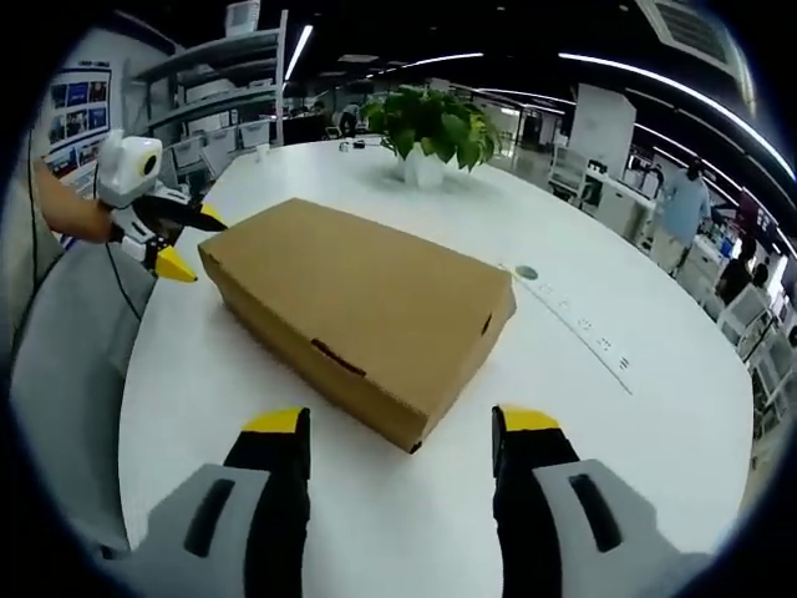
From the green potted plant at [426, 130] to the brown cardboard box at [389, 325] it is 22.8 inches.
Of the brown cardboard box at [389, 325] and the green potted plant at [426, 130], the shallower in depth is the brown cardboard box.
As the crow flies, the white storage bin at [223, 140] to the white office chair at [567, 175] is 143.0 inches.
